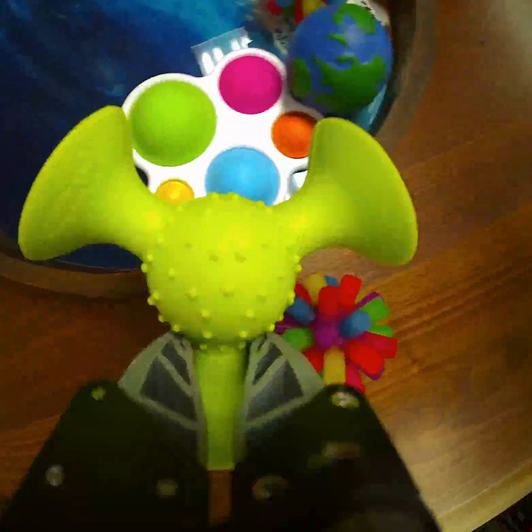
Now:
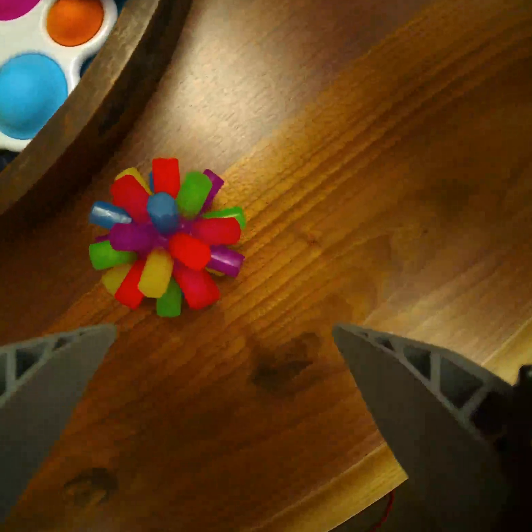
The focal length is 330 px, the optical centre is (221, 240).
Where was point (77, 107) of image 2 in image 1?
hidden
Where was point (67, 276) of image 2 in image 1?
hidden
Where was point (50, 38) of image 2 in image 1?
[274, 144]
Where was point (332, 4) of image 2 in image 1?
[476, 180]
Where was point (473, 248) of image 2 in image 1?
[521, 392]
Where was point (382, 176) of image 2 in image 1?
[477, 322]
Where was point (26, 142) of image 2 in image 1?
hidden
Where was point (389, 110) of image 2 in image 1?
[494, 273]
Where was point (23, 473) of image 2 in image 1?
on the gripper
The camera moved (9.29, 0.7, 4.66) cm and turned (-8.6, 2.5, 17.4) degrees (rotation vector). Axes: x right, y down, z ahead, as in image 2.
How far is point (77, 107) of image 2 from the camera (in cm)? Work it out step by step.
Same point in image 1: hidden, so can't triangulate
Estimated depth ≈ 13.9 cm
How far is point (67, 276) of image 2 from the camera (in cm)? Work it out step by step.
Same point in image 1: hidden, so can't triangulate
Estimated depth ≈ 19.7 cm
